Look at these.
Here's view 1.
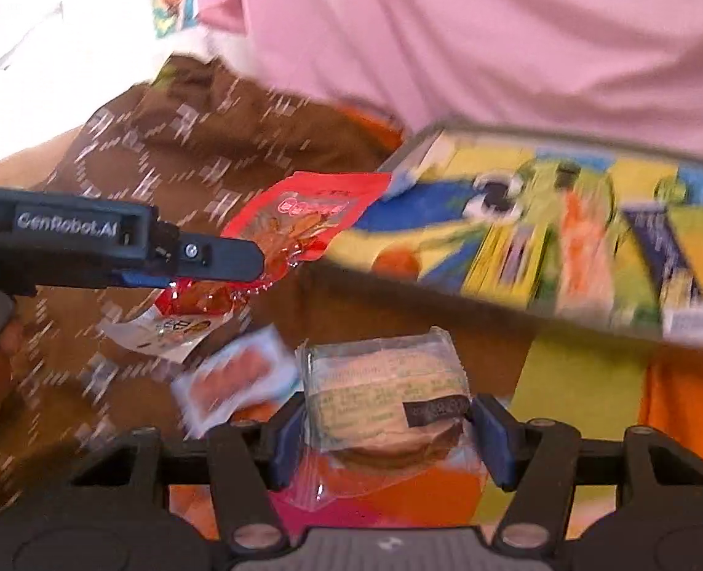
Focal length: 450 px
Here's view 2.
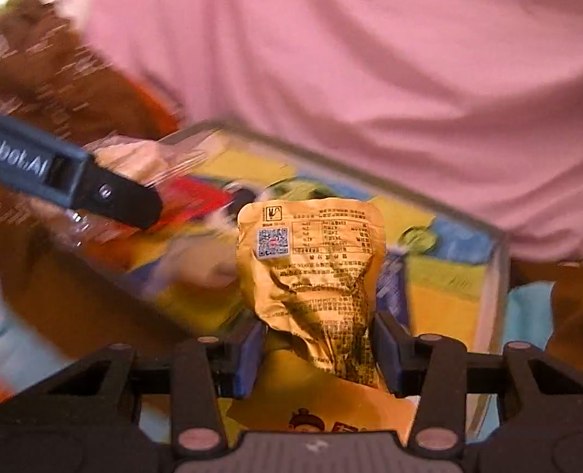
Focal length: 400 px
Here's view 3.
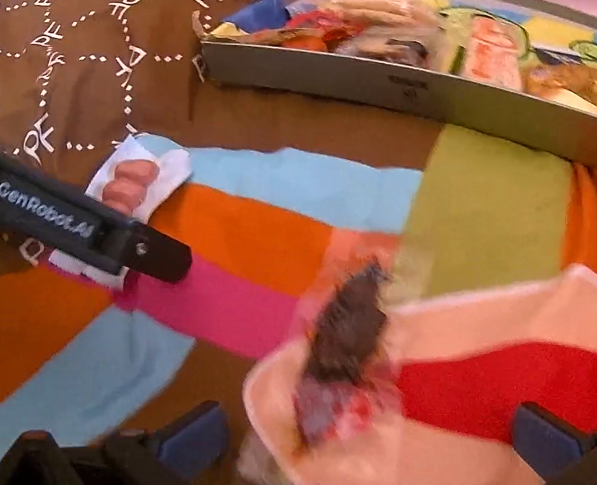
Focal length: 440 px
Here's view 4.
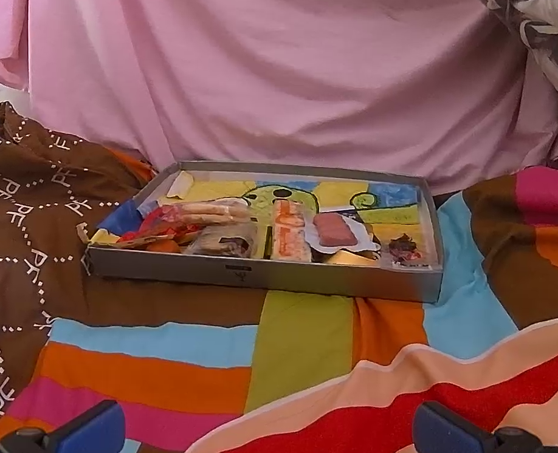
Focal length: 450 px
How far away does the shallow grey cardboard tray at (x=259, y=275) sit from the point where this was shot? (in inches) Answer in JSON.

{"value_in": 15.8}

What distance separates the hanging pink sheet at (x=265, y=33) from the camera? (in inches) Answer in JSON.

{"value_in": 24.0}

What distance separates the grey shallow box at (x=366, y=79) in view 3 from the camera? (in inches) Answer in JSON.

{"value_in": 10.2}

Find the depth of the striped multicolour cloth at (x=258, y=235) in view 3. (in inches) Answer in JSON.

{"value_in": 8.7}

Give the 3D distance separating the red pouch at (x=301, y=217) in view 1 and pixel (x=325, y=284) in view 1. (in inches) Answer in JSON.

{"value_in": 6.1}

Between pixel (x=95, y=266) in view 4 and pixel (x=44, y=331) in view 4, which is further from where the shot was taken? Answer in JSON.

{"value": "pixel (x=95, y=266) in view 4"}

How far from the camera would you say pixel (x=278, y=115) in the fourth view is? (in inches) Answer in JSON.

{"value_in": 24.1}

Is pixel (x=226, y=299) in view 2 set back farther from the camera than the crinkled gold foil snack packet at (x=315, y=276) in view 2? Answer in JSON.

{"value": true}

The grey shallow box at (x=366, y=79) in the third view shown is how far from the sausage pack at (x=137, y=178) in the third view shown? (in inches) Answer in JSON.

{"value_in": 5.7}

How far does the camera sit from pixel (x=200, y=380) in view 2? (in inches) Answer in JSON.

{"value_in": 3.0}

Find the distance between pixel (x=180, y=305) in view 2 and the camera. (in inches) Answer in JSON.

{"value_in": 9.1}

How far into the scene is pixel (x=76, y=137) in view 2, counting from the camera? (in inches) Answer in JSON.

{"value_in": 13.5}

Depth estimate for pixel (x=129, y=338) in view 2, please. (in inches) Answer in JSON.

{"value_in": 9.8}

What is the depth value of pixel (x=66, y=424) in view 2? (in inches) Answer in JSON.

{"value_in": 2.2}

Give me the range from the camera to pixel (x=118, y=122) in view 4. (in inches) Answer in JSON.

{"value_in": 24.9}

